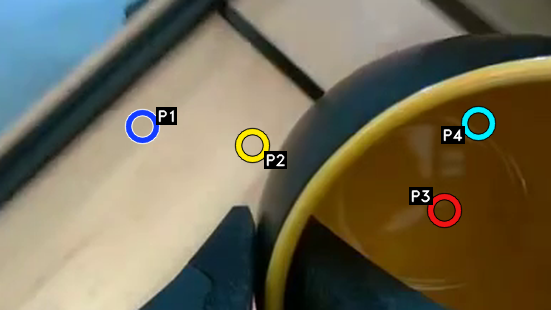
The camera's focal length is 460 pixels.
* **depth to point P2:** 29.2 cm
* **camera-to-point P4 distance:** 14.4 cm
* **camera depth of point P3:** 15.3 cm
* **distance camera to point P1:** 28.4 cm
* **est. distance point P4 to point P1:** 20.2 cm
